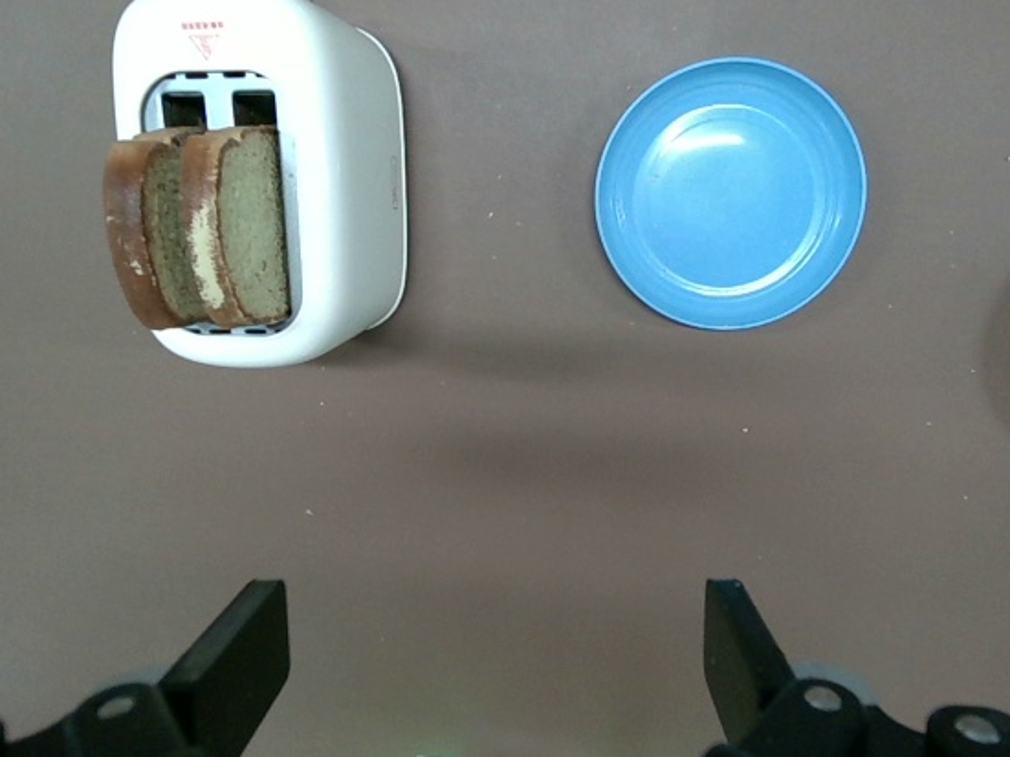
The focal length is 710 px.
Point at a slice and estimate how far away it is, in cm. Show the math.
Pixel: (233, 208)
Opposite edges: (227, 130), (241, 325)
Span in pixels = √((241 − 227)² + (325 − 130)²) = 196 px
Actual span ≈ 9.9 cm
Depth = focal length × actual span ÷ span in pixels = 710 × 9.9 ÷ 196 = 35.9 cm
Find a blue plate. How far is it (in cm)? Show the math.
Pixel: (730, 191)
Opposite edges: (610, 254), (852, 133)
Span in pixels = √((852 − 610)² + (254 − 133)²) = 271 px
Actual span ≈ 19.5 cm
Depth = focal length × actual span ÷ span in pixels = 710 × 19.5 ÷ 271 = 51.1 cm
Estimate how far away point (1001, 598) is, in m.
0.600
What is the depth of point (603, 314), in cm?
57.1
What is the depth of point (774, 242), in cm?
54.3
